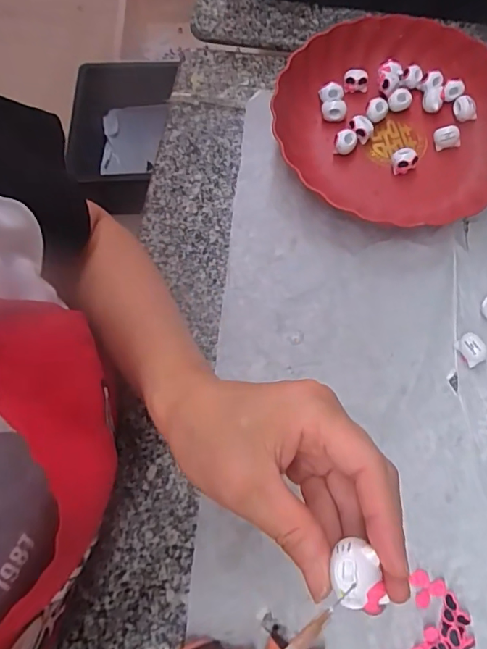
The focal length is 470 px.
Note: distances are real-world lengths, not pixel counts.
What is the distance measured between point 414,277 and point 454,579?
0.790 ft

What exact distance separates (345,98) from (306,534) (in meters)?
0.440

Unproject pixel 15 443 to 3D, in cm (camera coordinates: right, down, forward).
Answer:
(-9.3, 4.7, 22.5)

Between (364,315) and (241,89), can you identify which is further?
(241,89)

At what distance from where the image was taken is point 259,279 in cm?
43.5

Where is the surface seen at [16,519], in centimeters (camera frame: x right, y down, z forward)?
(-9.4, 8.1, 23.3)

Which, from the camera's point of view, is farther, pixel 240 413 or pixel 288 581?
pixel 288 581

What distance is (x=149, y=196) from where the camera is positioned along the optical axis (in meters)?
0.471

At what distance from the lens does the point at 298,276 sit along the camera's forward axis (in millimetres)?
429

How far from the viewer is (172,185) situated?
0.472 meters

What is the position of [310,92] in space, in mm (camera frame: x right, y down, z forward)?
(74, -248, 466)

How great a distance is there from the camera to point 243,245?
1.466 ft

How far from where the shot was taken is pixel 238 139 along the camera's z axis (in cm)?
47.9

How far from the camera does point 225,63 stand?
20.07 inches

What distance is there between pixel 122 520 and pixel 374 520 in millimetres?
255

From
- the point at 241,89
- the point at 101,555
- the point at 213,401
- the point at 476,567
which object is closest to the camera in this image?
the point at 213,401

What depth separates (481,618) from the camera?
0.350 meters

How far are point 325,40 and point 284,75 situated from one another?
0.201 ft

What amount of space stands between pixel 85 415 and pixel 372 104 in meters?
0.393

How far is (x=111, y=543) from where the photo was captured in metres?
0.395

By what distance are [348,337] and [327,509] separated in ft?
0.659

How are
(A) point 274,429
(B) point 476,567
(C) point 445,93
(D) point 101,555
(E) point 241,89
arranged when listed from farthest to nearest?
1. (E) point 241,89
2. (C) point 445,93
3. (D) point 101,555
4. (B) point 476,567
5. (A) point 274,429

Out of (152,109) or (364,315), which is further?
(152,109)
